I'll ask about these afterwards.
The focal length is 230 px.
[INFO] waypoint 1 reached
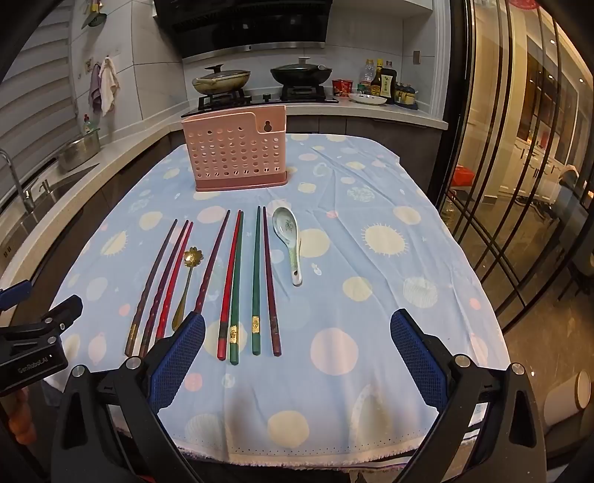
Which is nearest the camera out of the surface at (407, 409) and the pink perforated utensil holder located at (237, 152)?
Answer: The surface at (407, 409)
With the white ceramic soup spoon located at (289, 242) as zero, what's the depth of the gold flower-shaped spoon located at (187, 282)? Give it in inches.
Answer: Roughly -1.9 in
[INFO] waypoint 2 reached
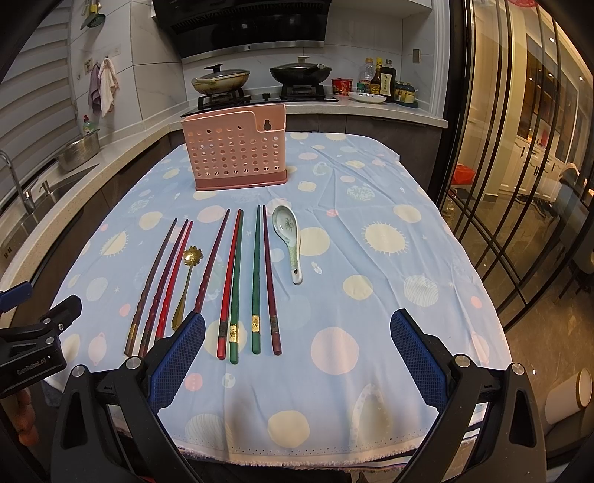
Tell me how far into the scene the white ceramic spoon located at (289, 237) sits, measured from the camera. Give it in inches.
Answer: Roughly 12.2 in
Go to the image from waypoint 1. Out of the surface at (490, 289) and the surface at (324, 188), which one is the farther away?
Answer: The surface at (490, 289)
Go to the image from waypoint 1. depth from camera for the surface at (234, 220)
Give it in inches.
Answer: Roughly 13.5 in
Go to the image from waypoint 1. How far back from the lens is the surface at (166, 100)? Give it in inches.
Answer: Roughly 36.6 in
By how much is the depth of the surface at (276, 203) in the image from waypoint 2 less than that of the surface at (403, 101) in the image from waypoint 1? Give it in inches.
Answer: 24.7 in
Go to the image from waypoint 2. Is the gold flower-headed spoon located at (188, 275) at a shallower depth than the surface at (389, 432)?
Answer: No
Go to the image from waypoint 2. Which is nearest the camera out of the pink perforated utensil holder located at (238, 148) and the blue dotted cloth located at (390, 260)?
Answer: The blue dotted cloth
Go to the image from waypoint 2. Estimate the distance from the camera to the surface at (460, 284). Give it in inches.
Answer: Roughly 9.7 in
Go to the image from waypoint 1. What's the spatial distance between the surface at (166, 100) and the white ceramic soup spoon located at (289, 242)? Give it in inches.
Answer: Roughly 49.8 in
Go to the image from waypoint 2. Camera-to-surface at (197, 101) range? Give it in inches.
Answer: Roughly 47.3 in
